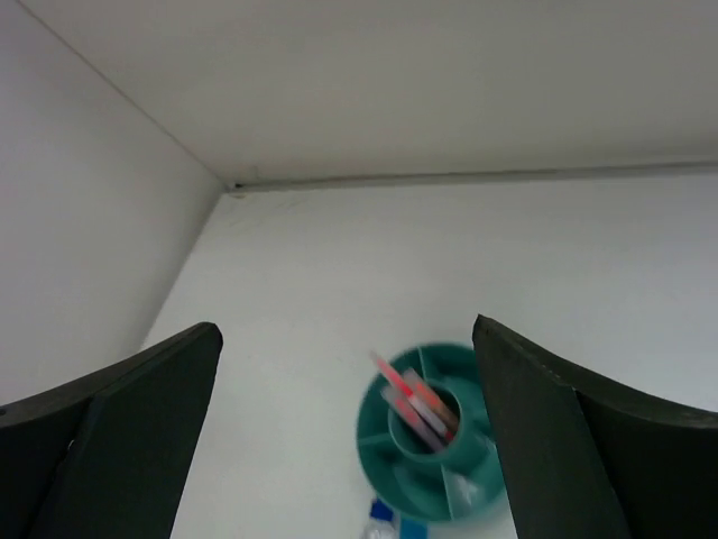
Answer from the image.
Operator: If the hand keeps moving straight where it points, how far until the fingertips are level with the round teal organizer at x=450, y=485 in centimeters? Just the number.
Robot: 1.2
Operator: How far left/right must the TCP travel to sit in line with the round teal organizer at x=450, y=485 in centimeters? Just the number. Count left as positive.
Robot: -7.5
